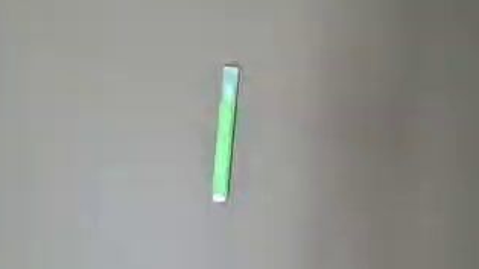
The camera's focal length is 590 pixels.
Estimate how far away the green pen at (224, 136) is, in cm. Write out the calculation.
Physical size ≈ 13.7 cm
Edges: (219, 203), (231, 65)
Size in the image = √((231 − 219)² + (203 − 65)²) = 139 px
Depth = focal length × physical size / size in the image = 590 × 13.7 / 139 = 58.2 cm
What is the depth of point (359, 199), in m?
0.597
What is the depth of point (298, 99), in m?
0.584
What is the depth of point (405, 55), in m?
0.580
